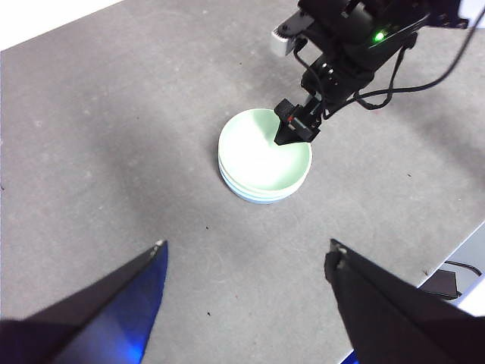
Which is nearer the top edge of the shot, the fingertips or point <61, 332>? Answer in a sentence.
The fingertips are closer to the top edge than point <61, 332>.
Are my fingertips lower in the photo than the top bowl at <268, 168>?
Yes.
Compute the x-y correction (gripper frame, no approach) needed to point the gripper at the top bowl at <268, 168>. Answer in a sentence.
In the gripper's own frame, pointing the fingers straight at the top bowl at <268, 168> calls for a shift of 3.1 cm right and 9.2 cm down.
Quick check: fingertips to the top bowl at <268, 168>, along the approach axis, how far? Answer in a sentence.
The remaining forward travel before the fingers are even with the top bowl at <268, 168> is 38.4 cm.
